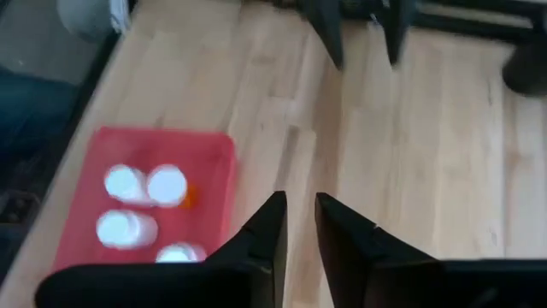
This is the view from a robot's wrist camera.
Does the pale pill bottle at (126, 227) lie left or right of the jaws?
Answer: left
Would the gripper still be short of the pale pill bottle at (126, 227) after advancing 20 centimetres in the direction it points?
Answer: no
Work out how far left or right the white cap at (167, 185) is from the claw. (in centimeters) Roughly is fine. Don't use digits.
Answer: fourteen centimetres to the left
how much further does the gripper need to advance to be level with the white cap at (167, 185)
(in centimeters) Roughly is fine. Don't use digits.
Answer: twenty centimetres
